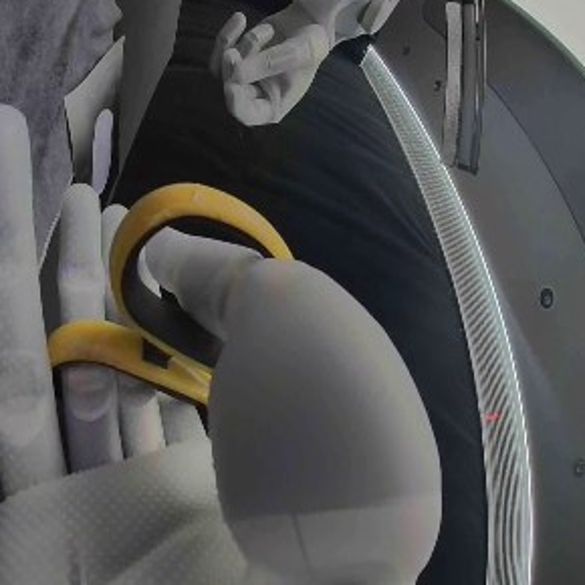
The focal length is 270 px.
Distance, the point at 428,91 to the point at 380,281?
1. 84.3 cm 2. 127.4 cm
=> 2
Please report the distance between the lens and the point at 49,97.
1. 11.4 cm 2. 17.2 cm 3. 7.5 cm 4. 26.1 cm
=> 1
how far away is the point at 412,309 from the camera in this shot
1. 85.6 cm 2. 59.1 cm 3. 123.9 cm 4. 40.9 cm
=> 3
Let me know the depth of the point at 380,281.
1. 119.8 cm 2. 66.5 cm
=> 1
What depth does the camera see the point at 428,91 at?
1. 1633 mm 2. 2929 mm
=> 1
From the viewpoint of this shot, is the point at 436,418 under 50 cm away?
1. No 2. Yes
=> 1
